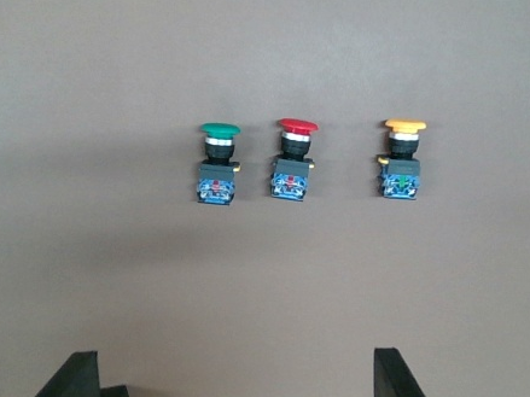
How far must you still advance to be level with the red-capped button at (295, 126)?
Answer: The axial distance from the jaws to the red-capped button at (295, 126) is 294 mm.
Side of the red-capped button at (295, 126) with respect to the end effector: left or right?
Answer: Aligning the TCP with the red-capped button at (295, 126) requires a shift to the right.
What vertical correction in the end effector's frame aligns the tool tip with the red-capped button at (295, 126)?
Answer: The gripper's vertical error to the red-capped button at (295, 126), expressed in its own frame, is 85 mm up.
